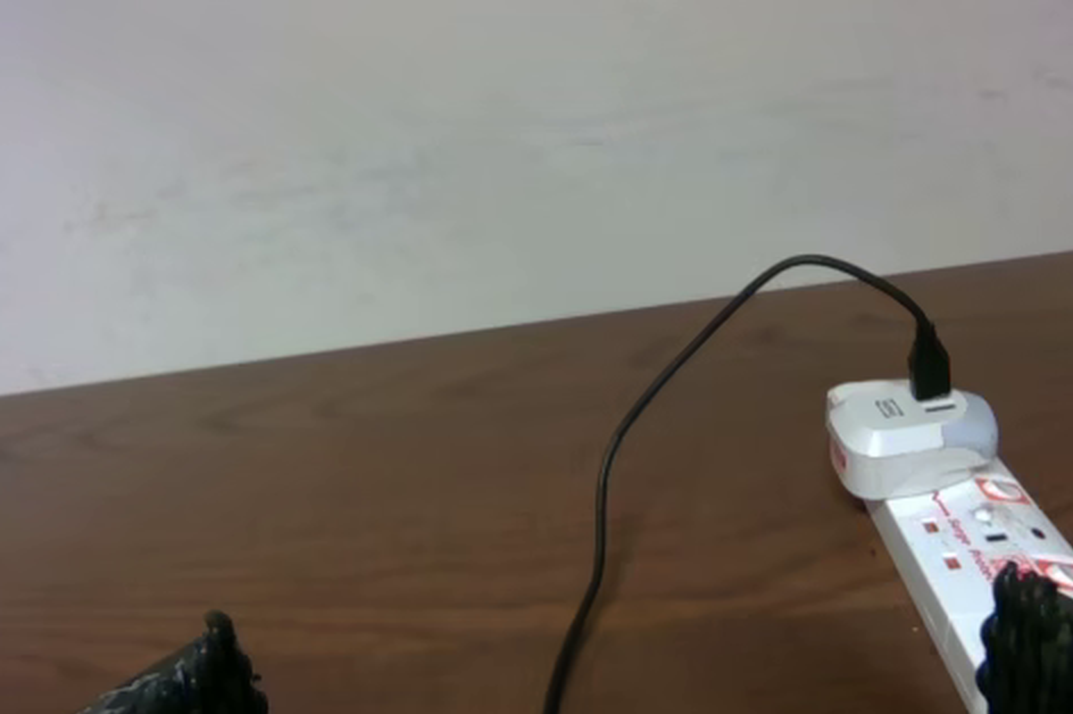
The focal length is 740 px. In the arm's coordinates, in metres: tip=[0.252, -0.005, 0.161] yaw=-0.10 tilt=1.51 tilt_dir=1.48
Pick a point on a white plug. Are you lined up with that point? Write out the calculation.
White plug: pixel (908, 444)
Going straight down, the gripper lands: below the image
Gap right in the image ≈ 0.122 m
Gap up in the image ≈ 0.209 m
Image right, in the arm's axes = (cos(yaw), sin(yaw)) = (cos(-0.10), sin(-0.10)) = (0.995, -0.100)
Image up, in the arm's axes = (-sin(yaw), cos(yaw)) = (0.100, 0.995)
Move = gap right · image right + gap up · image up = 0.122 · (0.995, -0.100) + 0.209 · (0.100, 0.995) = (0.142, 0.196) m
New position = tip + move = (0.252, -0.005) + (0.142, 0.196) = (0.394, 0.191) m
Distance to move = √(0.142² + 0.196²) = 0.242 m
Lined up (within 0.02 m)? 0.242 ≥ 0.02, so no
